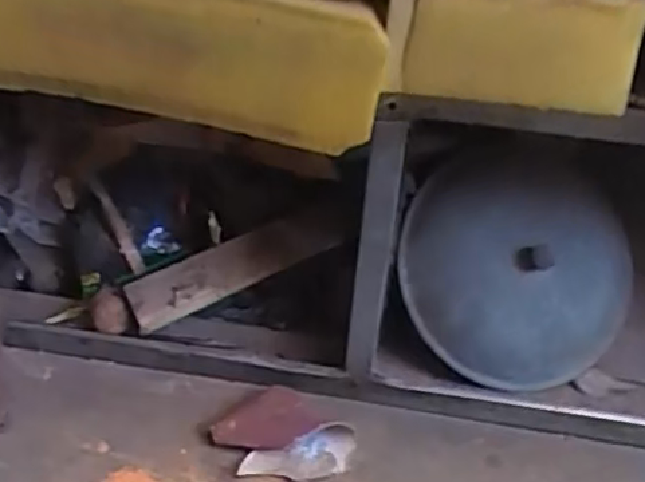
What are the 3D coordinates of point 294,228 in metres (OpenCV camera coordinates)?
(-0.034, -0.016, 0.926)

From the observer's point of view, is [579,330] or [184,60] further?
[579,330]

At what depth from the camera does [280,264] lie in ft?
3.033

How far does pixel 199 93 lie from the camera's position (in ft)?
2.269

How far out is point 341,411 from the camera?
2.914 feet

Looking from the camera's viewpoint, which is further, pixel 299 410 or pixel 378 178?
pixel 299 410

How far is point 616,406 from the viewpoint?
2.900 ft

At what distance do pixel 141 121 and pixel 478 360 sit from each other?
454 millimetres

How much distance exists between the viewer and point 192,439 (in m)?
0.811

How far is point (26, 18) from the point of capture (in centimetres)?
62.5

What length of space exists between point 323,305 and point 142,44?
400 mm

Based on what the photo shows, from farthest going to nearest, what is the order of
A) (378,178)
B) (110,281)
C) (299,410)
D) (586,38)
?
(110,281) → (299,410) → (378,178) → (586,38)

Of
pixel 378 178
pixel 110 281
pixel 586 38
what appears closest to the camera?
pixel 586 38

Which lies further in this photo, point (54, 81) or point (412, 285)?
point (412, 285)

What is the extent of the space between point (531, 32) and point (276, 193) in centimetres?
40.0

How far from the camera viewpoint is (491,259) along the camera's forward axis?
2.833 feet

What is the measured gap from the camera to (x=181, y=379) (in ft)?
2.935

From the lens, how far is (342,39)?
2.028ft

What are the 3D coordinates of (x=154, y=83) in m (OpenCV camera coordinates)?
(-0.150, -0.141, 0.681)

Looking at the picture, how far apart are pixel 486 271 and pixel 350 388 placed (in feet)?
0.678

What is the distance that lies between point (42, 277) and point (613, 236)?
2.271 feet

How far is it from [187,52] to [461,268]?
0.399 metres

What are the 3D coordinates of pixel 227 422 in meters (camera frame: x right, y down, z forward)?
(-0.102, 0.194, 0.811)
